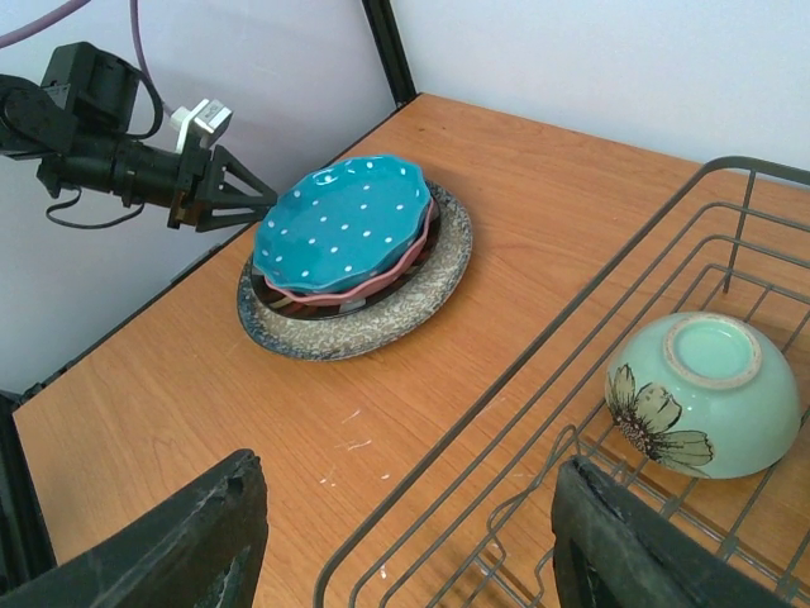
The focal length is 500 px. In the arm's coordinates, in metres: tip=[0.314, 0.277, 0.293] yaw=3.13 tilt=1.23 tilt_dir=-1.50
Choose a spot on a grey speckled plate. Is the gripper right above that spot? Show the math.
Grey speckled plate: at (361, 332)
Going straight down, the gripper lands: below the image
Gap right in the image ≈ -0.118 m
Gap up in the image ≈ 0.264 m
Image right, in the arm's axes = (cos(yaw), sin(yaw)) = (cos(3.13), sin(3.13)) = (-1.000, 0.012)
Image up, in the arm's axes = (-sin(yaw), cos(yaw)) = (-0.012, -1.000)
Move = gap right * image right + gap up * image up = -0.118 * (-1.000, 0.012) + 0.264 * (-0.012, -1.000) = (0.115, -0.265) m
New position = tip + move = (0.314, 0.277) + (0.115, -0.265) = (0.429, 0.012) m
Distance to move = sqrt(0.115^2 + (-0.265)^2) = 0.289 m
Lined up (within 0.02 m)? 0.289 >= 0.02, so no
